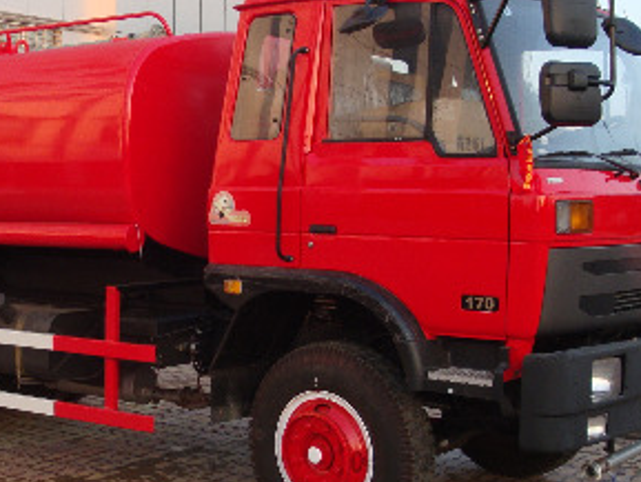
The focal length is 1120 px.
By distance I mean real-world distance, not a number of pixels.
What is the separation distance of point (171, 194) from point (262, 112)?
0.76 metres

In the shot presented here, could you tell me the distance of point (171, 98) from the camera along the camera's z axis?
602 cm

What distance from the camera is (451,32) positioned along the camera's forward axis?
16.9 ft

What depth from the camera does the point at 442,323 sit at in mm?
5144

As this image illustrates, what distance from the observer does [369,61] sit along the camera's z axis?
17.5 ft

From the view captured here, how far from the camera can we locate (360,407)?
5211 mm

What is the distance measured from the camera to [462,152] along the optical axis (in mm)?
5065

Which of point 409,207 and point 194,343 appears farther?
point 194,343

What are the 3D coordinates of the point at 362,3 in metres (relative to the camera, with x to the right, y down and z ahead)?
(0.20, -1.13, 5.35)

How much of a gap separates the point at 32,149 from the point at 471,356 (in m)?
2.75

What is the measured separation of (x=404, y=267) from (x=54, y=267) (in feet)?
8.85

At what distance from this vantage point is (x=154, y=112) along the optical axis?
5.93 m

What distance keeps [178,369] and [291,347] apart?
81cm

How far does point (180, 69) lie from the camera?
6088mm

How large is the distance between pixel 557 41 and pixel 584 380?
145 centimetres

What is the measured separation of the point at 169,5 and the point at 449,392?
2019 centimetres

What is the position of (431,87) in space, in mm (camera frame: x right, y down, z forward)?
(500, -697, 5164)

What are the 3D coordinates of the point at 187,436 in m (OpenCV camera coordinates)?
(-0.94, 1.38, 7.84)

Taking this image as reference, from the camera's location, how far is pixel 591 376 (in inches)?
195
